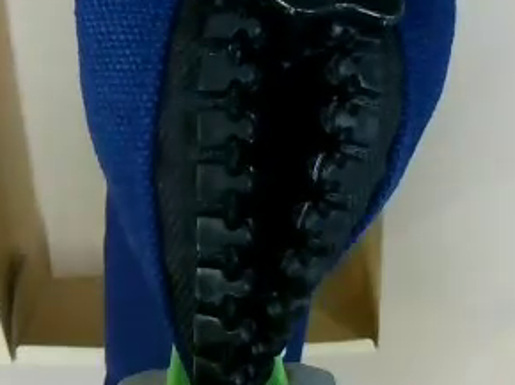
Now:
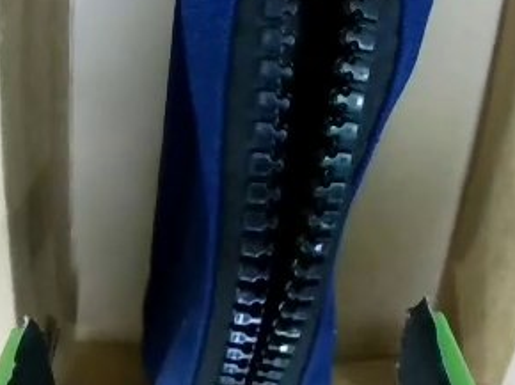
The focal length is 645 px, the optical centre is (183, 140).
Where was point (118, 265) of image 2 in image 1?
[80, 207]
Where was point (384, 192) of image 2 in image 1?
hidden
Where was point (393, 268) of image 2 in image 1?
hidden
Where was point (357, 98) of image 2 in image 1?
moved
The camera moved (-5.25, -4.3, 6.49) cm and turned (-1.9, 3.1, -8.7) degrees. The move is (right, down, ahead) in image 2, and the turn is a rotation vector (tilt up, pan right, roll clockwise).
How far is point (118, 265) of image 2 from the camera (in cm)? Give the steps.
Match in image 1: (80, 207)
Lens distortion: small
With the camera's turn undone = (80, 207) rotated by (1.9, -3.1, 8.7) degrees = (37, 167)
Parallax in y = 167 - 265 = -98 px
Pixels from centre = 167 - 140 = 27 px
Depth = (focal length * move down - pixels from centre * move ahead) / parallax = (645 * (-4.3) - 27 * 6.49) / (-98) = (-2773.5 - 175.23) / (-98) = -2948.73 / (-98) = 30.1 cm
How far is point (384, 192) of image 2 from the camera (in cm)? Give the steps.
Match in image 1: hidden, so can't triangulate
Depth by eye ≈ 28.0 cm
